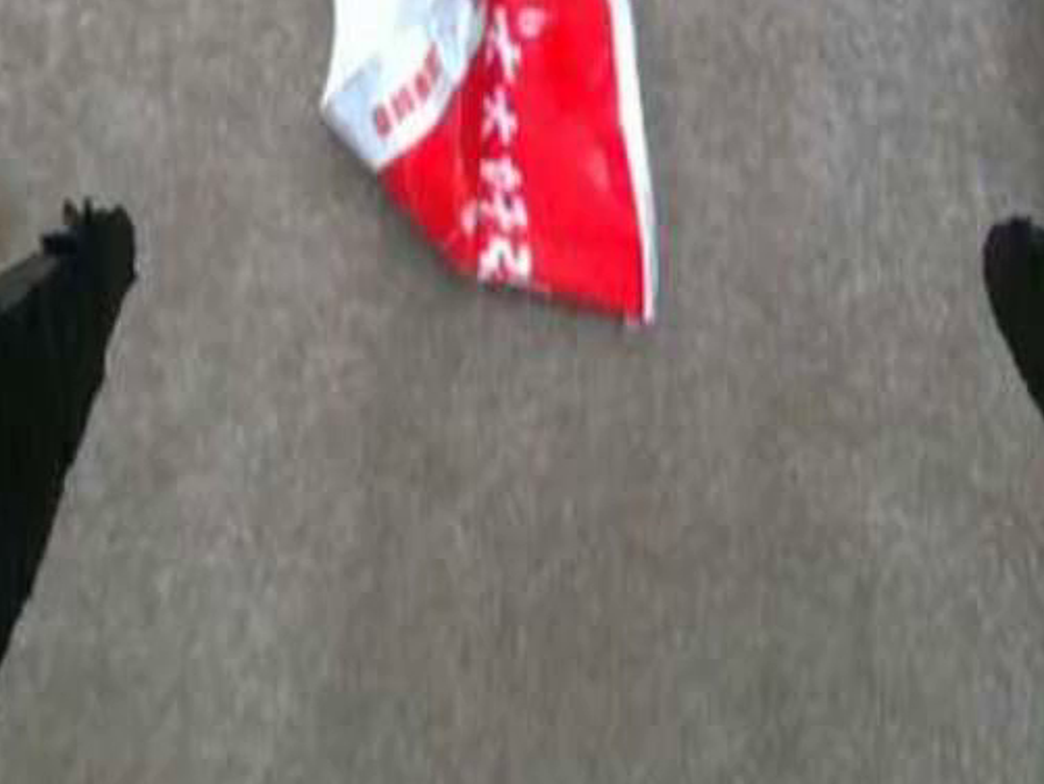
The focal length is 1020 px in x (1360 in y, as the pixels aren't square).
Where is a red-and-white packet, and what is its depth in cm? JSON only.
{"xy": [480, 88], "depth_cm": 28.8}
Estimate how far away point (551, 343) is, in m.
0.30
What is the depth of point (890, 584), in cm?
28.0
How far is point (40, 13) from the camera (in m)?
0.33
